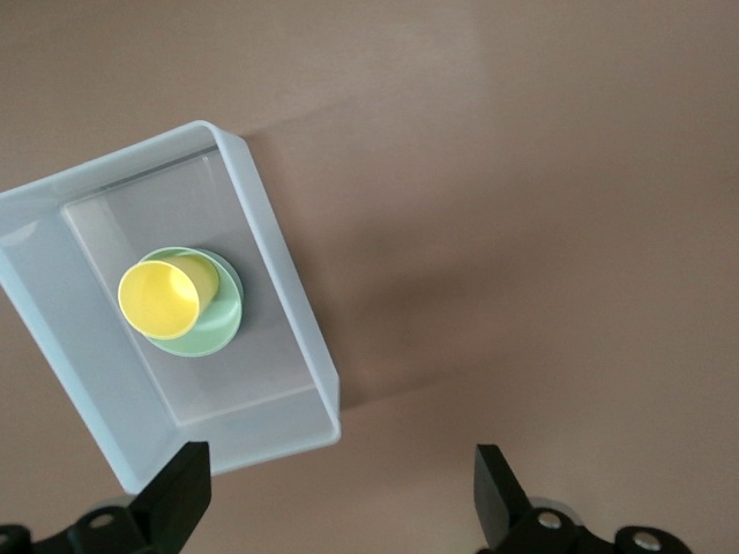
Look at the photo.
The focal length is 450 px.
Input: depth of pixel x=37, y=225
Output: 45.3 cm
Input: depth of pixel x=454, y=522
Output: 59.7 cm
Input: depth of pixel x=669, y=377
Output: 52.8 cm
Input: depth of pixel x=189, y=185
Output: 47.5 cm
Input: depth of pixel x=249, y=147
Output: 46.3 cm
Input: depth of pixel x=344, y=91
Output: 44.4 cm
